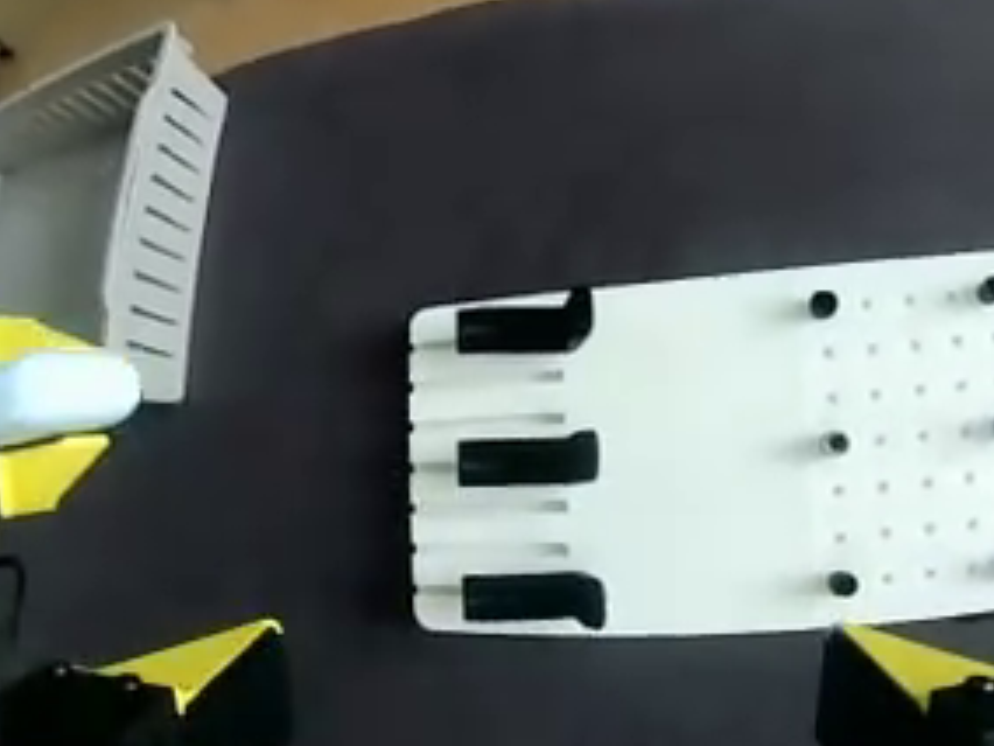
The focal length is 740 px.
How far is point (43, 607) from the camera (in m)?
0.421
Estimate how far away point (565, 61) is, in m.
0.375
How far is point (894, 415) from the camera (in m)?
0.299
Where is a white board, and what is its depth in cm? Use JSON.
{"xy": [715, 523], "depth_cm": 31.3}
